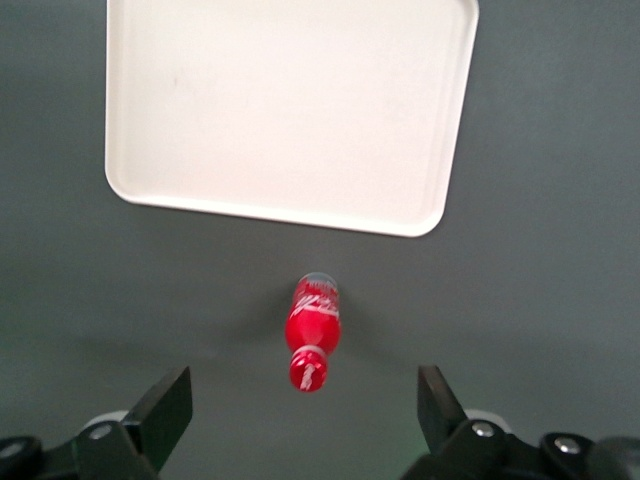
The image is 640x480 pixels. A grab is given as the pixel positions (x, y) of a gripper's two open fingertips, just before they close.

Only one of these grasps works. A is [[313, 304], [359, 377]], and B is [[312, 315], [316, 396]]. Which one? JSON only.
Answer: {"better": "B", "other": "slips"}

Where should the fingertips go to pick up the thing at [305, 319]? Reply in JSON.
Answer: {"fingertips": [[278, 344], [338, 347]]}

